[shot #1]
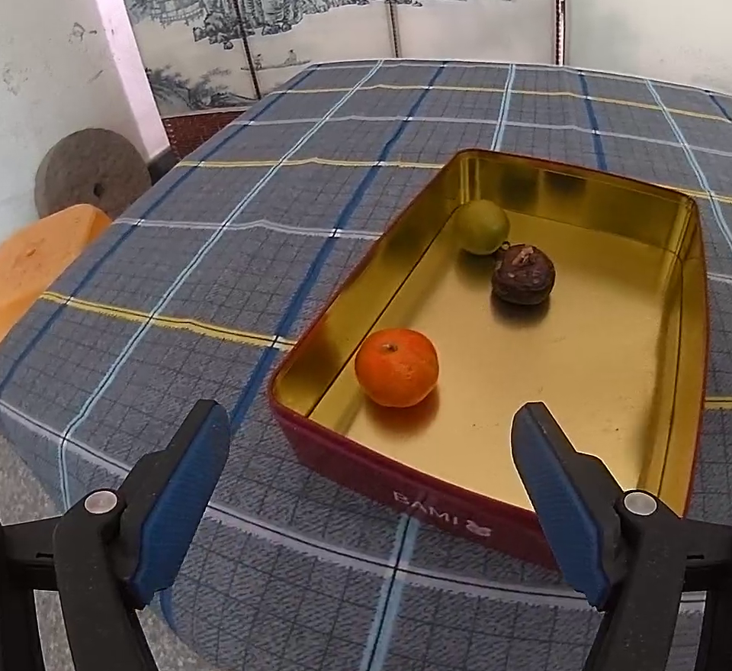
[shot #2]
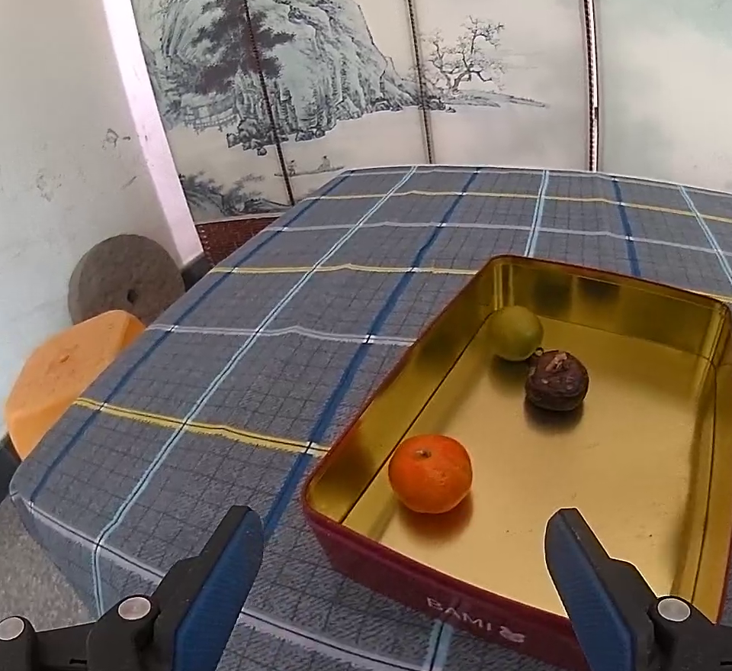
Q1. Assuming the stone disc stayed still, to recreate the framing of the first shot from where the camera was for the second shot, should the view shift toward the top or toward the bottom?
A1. toward the bottom

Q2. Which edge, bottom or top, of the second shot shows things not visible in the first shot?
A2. top

